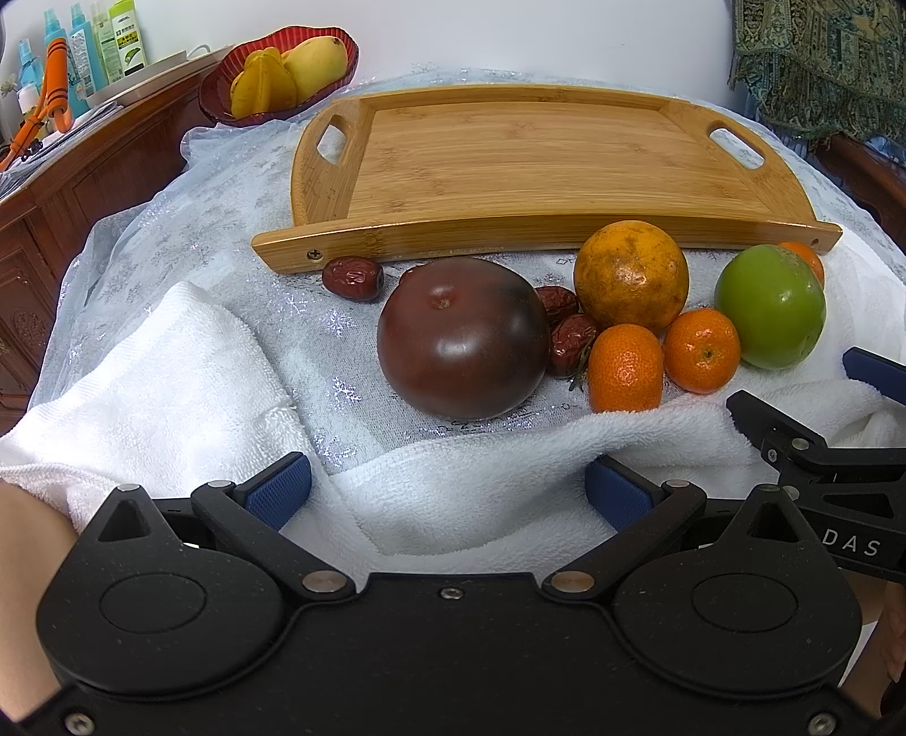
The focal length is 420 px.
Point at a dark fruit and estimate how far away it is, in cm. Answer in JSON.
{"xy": [463, 338], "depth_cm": 13.8}
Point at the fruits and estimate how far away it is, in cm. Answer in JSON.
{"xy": [623, 316], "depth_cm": 16.2}
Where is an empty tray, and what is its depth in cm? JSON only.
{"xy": [538, 165], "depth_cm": 26.3}
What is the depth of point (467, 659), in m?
0.044
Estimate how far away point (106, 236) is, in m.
0.282
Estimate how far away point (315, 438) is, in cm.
16.1
